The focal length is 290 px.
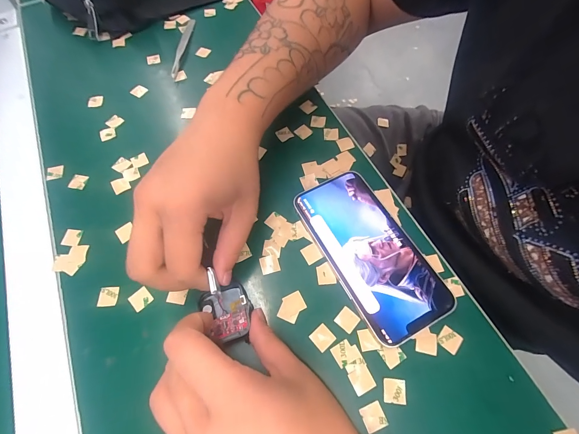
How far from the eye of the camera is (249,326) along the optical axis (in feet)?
0.708

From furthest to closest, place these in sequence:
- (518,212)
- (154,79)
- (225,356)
1. (154,79)
2. (518,212)
3. (225,356)

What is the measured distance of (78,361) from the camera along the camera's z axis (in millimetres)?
217

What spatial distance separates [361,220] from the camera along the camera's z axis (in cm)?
25.8

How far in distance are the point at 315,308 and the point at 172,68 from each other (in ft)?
1.058

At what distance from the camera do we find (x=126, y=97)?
34.1 centimetres

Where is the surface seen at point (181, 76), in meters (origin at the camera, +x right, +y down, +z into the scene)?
(-0.128, -0.167, 0.349)

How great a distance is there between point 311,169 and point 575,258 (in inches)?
7.85

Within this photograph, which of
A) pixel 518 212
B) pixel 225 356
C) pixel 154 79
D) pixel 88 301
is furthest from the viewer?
pixel 154 79

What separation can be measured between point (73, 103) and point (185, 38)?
155 mm

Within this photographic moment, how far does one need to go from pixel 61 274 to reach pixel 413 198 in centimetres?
40.5

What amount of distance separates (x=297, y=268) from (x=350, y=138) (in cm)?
14.9

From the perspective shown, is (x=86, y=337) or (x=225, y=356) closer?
(x=225, y=356)

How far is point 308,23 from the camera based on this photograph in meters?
0.254

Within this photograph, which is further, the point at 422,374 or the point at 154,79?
the point at 154,79

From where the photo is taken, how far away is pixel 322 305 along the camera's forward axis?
0.234 metres

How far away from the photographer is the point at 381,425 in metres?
0.199

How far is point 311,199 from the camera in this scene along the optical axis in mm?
268

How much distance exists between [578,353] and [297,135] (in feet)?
0.896

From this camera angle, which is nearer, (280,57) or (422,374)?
(422,374)

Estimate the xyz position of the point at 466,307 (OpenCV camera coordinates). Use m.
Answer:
(0.139, 0.071, 0.232)

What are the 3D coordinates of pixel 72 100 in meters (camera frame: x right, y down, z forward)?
(-0.248, -0.133, 0.335)

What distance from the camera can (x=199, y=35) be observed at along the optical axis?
38.7 cm
